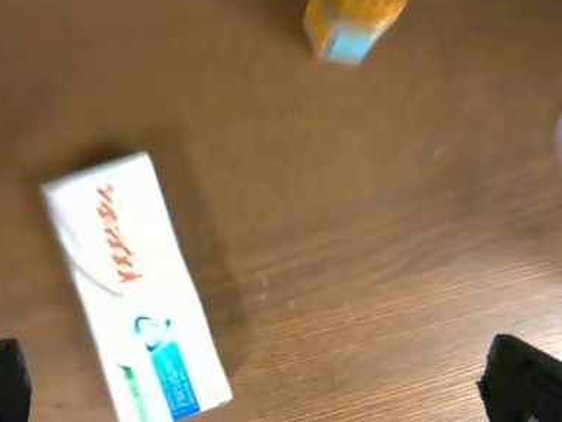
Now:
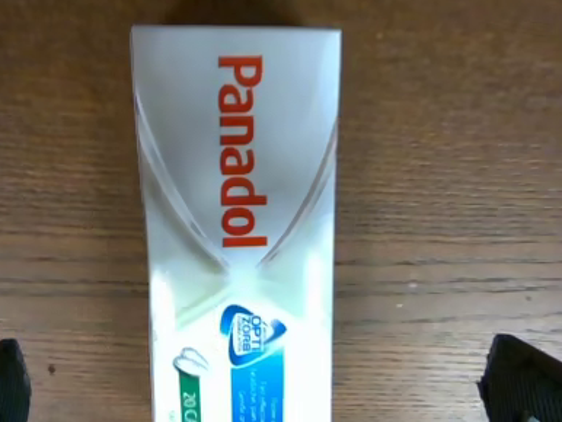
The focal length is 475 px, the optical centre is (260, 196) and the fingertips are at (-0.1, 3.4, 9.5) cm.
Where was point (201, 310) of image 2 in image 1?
[121, 325]
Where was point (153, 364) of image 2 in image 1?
[103, 367]
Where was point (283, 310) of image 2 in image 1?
[165, 311]
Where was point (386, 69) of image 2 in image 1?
[199, 161]
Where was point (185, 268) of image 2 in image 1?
[104, 303]
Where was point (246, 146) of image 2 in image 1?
[118, 230]
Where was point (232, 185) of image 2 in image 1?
[116, 251]
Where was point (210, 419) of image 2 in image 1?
[147, 393]
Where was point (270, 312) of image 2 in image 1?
[159, 314]
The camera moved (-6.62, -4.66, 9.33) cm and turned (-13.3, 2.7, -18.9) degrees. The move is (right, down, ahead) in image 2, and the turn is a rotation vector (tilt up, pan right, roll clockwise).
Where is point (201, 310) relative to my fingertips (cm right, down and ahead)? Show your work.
Match in image 1: (121, 325)
Lens distortion: small
With the camera's turn undone = (121, 325) rotated by (13.3, -2.7, 18.9) degrees = (84, 160)
Disparity in y = 160 − 310 = -150 px
Pixels from centre = 160 − 196 = -36 px
Depth = (focal length × move down − pixels from centre × move ahead) ÷ disparity = (475 × (-4.66) − (-36) × 9.33) ÷ (-150) = (-2213.5 − (-335.88)) ÷ (-150) = -1877.62 ÷ (-150) = 12.5 cm
Right of the camera = (x − centre x) × depth ÷ focal length = (201 − 260) × 12.5 ÷ 475 = -1.6 cm
Down from the camera = (y − centre y) × depth ÷ focal length = (310 − 196) × 12.5 ÷ 475 = 3.0 cm
Offset = (right, down, depth) − fingertips = (-1.6, 3.0, 12.5) − (-0.1, 3.4, 9.5) = (-1.5, -0.4, 3.0) cm
Would closing now pinch that exact spot? no
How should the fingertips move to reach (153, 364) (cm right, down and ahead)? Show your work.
Match in image 1: (103, 367)
Lens distortion: small
With the camera's turn undone = (103, 367) rotated by (13.3, -2.7, 18.9) degrees = (57, 193)
Disparity in y = 193 − 364 = -171 px
Pixels from centre = 193 − 196 = -3 px
Depth = (focal length × move down − pixels from centre × move ahead) ÷ disparity = (475 × (-4.66) − (-3) × 9.33) ÷ (-171) = (-2213.5 − (-27.99)) ÷ (-171) = -2185.51 ÷ (-171) = 12.8 cm
Right of the camera = (x − centre x) × depth ÷ focal length = (153 − 260) × 12.8 ÷ 475 = -2.9 cm
Down from the camera = (y − centre y) × depth ÷ focal length = (364 − 196) × 12.8 ÷ 475 = 4.5 cm
Offset = (right, down, depth) − fingertips = (-2.9, 4.5, 12.8) − (-0.1, 3.4, 9.5) = (-2.8, 1.1, 3.3) cm
Would closing now pinch that exact spot? no
